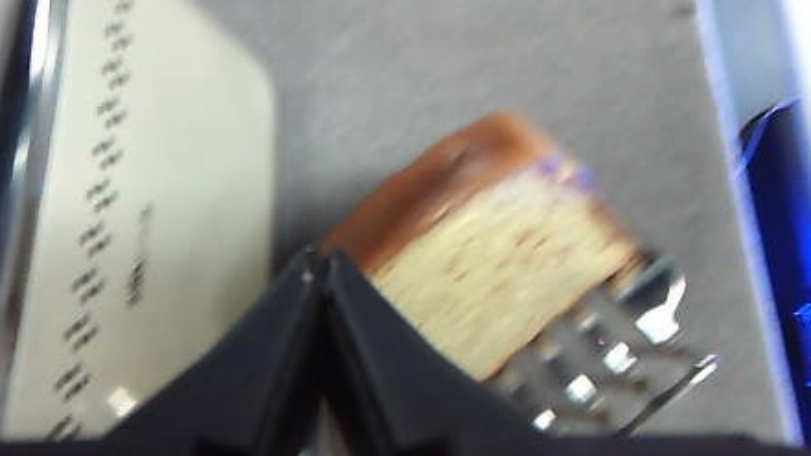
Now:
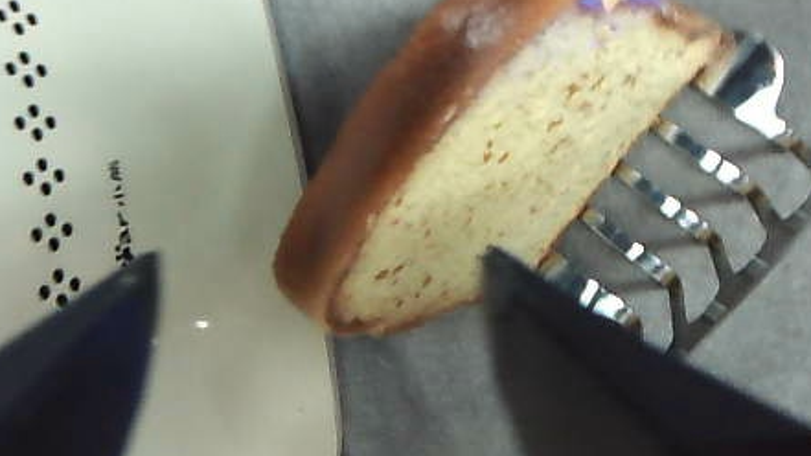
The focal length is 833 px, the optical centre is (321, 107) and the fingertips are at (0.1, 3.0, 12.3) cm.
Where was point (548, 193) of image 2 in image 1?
[481, 334]
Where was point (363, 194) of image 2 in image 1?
[363, 254]
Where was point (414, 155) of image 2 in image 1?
[406, 238]
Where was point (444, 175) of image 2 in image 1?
[418, 268]
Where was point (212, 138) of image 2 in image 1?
[216, 222]
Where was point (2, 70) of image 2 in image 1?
[94, 109]
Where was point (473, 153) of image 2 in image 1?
[442, 259]
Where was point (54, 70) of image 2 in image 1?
[125, 124]
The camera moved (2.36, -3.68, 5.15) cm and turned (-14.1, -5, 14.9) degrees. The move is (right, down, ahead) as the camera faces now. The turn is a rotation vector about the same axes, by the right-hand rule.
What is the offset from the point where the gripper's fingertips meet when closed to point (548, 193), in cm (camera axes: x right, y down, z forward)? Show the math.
Same point in image 1: (481, 334)
Lens distortion: small
Without the rotation = (481, 334) rotated by (14.1, 5, -14.9) degrees = (578, 71)
Parallax in y = 71 - 193 = -122 px
Pixels from centre = 71 - 107 = -36 px
Depth = (focal length · move down - pixels from centre · move ahead) / parallax = (833 · (-3.68) - (-36) · 5.15) / (-122) = (-3065.44 - (-185.4)) / (-122) = -2880.04 / (-122) = 23.6 cm
Right of the camera = (x - centre x) · depth / focal length = (548 - 321) · 23.6 / 833 = 6.4 cm
Down from the camera = (y - centre y) · depth / focal length = (193 - 107) · 23.6 / 833 = 2.4 cm
From the fingertips = (right, down, depth) - fingertips = (6.4, 2.4, 23.6) - (0.1, 3.0, 12.3) = (6.3, -0.6, 11.3) cm
If I closed now, would that point be between the fingertips? no
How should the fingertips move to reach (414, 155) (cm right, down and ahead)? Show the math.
Same point in image 1: (406, 238)
Lens distortion: small
Without the rotation = (406, 238) rotated by (14.1, 5, -14.9) degrees = (484, -2)
Parallax in y = -2 - 155 = -157 px
Pixels from centre = -2 - 107 = -109 px
Depth = (focal length · move down - pixels from centre · move ahead) / parallax = (833 · (-3.68) - (-109) · 5.15) / (-157) = (-3065.44 - (-561.35)) / (-157) = -2504.09 / (-157) = 15.9 cm
Right of the camera = (x - centre x) · depth / focal length = (414 - 321) · 15.9 / 833 = 1.8 cm
Down from the camera = (y - centre y) · depth / focal length = (155 - 107) · 15.9 / 833 = 0.9 cm
From the fingertips = (right, down, depth) - fingertips = (1.8, 0.9, 15.9) - (0.1, 3.0, 12.3) = (1.7, -2.1, 3.6) cm
If I closed now, would that point be between the fingertips? no
